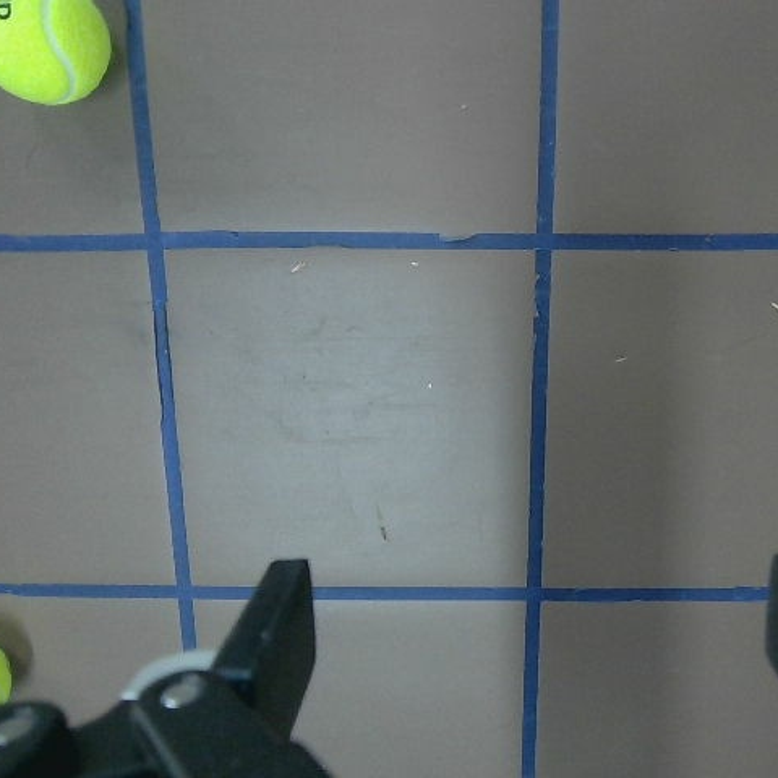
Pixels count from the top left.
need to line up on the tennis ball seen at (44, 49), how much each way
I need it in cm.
24.3 centimeters left; 16.0 centimeters up
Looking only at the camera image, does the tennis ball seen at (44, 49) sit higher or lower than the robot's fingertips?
Higher
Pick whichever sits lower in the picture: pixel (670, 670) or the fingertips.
Pixel (670, 670)
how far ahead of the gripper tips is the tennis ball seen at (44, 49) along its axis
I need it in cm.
Approx. 26.0 centimeters
